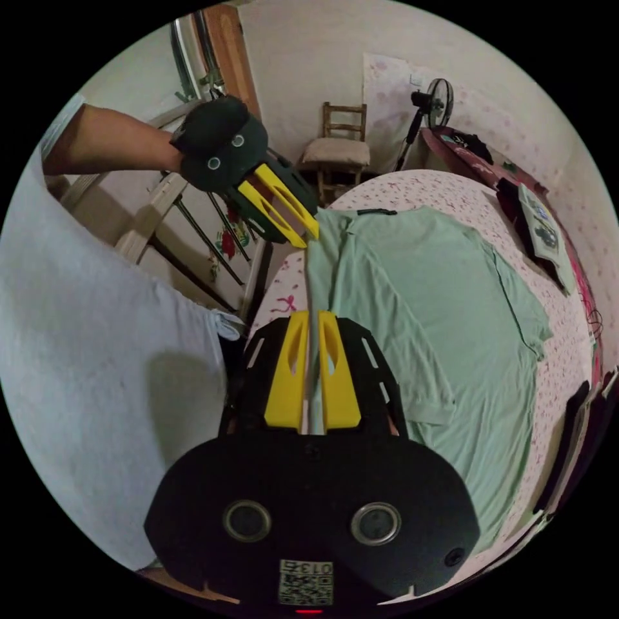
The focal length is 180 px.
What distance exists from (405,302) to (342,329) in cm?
15.7

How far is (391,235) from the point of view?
25.5cm

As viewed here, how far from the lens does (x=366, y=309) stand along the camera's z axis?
0.215 m

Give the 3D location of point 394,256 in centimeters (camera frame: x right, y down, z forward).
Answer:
(12.2, -8.5, 24.0)

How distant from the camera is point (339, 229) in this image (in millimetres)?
261

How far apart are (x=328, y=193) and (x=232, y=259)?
116.8 cm

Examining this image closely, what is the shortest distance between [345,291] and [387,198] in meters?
0.233

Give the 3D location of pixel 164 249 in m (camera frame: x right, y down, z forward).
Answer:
(-0.337, -0.152, 0.322)

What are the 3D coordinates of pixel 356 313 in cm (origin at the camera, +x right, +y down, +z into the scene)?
(5.6, -0.2, 21.4)

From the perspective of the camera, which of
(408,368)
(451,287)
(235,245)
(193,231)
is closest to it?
(408,368)

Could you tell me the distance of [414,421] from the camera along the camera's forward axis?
0.164 metres

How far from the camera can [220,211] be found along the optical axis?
1.677 ft

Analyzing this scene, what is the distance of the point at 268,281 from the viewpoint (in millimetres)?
1010

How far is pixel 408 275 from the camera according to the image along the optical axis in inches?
9.00

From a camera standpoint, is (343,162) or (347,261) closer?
(347,261)

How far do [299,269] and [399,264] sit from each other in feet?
0.469

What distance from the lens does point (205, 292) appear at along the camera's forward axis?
50.2cm

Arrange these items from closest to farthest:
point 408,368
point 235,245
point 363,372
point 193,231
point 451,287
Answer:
point 363,372 → point 408,368 → point 451,287 → point 193,231 → point 235,245

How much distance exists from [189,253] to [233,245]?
0.810ft

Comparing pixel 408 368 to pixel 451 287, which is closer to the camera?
pixel 408 368

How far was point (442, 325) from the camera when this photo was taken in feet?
0.658

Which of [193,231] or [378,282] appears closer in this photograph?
[378,282]

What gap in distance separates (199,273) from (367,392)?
54.8 centimetres
